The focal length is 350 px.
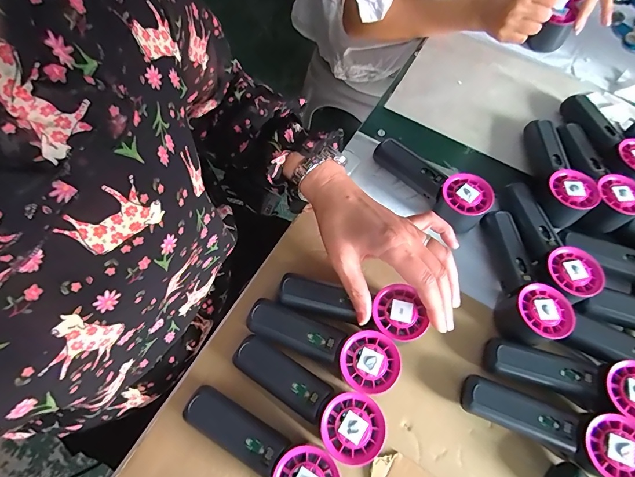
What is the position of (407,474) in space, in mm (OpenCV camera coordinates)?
(87, 229, 343)

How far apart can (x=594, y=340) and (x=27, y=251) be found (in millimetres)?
492

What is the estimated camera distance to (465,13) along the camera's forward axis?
0.53m

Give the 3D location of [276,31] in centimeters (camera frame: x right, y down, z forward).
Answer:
(-17.9, -90.5, 154.4)

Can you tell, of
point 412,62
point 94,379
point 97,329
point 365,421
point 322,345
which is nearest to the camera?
point 97,329

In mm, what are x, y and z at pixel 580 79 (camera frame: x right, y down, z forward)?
(422, -256, 567)

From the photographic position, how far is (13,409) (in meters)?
0.18

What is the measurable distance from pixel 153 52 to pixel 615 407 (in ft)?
1.58

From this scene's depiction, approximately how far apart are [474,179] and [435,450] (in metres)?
0.30

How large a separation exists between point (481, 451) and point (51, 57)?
1.494 ft

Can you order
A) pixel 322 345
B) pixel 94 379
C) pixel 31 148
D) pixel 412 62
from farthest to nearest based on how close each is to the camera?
pixel 412 62, pixel 322 345, pixel 94 379, pixel 31 148

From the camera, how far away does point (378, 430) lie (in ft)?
1.03

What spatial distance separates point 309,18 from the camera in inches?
32.74

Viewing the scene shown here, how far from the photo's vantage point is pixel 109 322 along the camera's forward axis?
0.698ft

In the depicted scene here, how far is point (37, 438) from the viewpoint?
37.65 inches

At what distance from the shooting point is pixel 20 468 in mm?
930

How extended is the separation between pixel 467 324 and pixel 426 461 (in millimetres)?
149

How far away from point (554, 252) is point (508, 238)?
0.05 meters

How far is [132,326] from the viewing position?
237 mm

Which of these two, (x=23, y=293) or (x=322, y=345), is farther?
(x=322, y=345)

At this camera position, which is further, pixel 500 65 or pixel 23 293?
pixel 500 65

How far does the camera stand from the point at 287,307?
14.73 inches

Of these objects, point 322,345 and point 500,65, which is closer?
point 322,345
